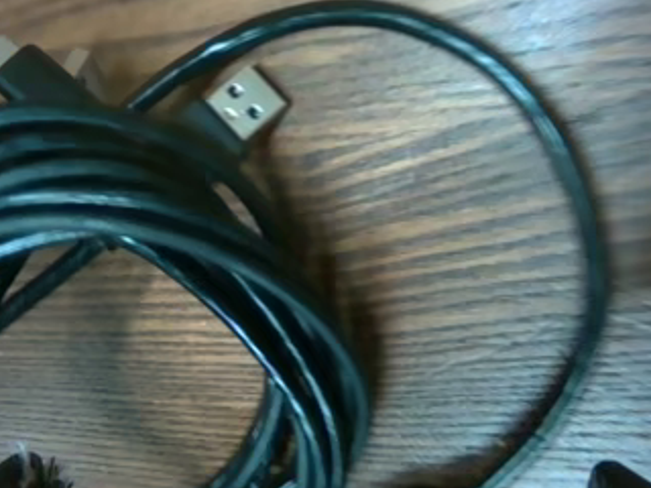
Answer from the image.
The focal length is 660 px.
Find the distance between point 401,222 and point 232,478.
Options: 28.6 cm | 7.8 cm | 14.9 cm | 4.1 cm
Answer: 7.8 cm
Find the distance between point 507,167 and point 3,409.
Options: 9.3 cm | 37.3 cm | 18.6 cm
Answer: 18.6 cm
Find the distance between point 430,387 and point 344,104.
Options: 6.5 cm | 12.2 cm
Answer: 6.5 cm
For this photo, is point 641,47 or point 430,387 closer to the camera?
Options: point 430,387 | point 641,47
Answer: point 641,47
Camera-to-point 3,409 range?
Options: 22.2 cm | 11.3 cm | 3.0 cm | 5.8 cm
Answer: 22.2 cm
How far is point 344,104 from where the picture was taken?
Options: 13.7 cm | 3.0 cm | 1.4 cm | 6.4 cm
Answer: 13.7 cm
